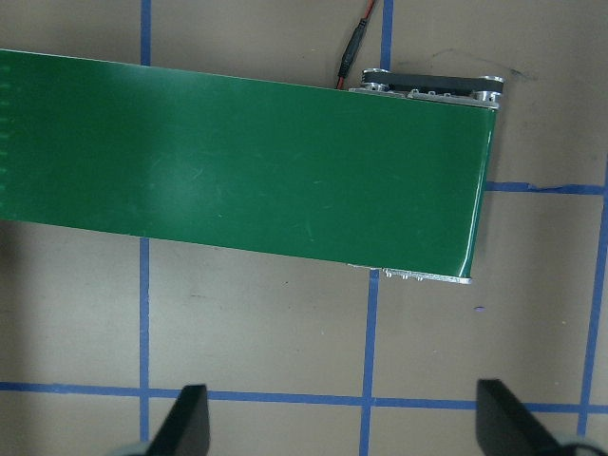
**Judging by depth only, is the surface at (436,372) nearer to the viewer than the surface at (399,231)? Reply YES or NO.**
NO

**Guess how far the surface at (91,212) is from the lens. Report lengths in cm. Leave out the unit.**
39.6

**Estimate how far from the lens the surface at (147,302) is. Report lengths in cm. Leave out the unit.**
47.6

